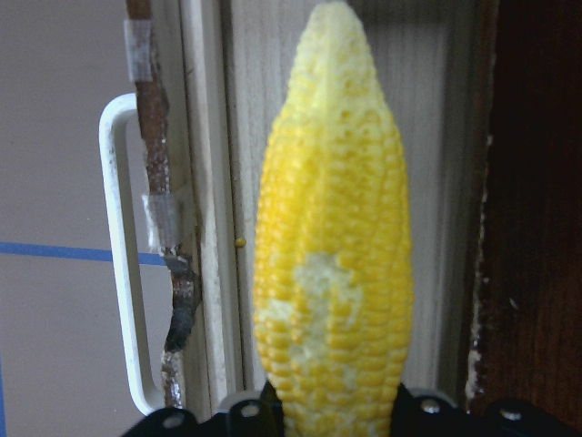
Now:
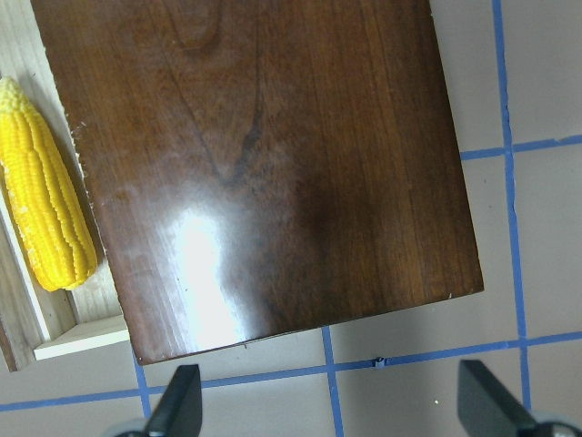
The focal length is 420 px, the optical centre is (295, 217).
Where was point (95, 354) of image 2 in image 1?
out of view
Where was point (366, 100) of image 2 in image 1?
out of view
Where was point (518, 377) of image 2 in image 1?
out of view
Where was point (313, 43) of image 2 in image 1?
out of view
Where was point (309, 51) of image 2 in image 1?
out of view
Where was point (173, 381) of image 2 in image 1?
on the gripper
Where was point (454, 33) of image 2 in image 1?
out of view
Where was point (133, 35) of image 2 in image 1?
out of view
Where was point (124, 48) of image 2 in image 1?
out of view
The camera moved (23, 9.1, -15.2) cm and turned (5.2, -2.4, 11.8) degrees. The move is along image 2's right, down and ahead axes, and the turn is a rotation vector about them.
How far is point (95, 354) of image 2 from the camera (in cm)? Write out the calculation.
Same point in image 1: out of view, so can't triangulate
Depth by eye ≈ 53.4 cm
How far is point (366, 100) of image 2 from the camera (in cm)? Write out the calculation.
Same point in image 1: out of view, so can't triangulate
Depth by eye ≈ 27.7 cm
